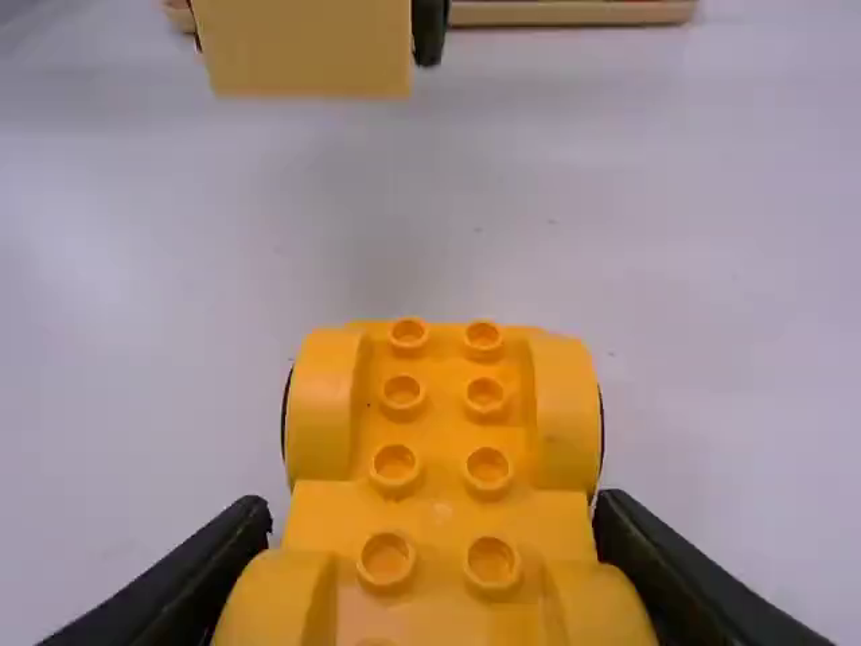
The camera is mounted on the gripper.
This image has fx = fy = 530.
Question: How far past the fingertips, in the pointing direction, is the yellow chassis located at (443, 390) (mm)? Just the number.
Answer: 17

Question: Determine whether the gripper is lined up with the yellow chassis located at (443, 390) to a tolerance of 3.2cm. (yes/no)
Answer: yes

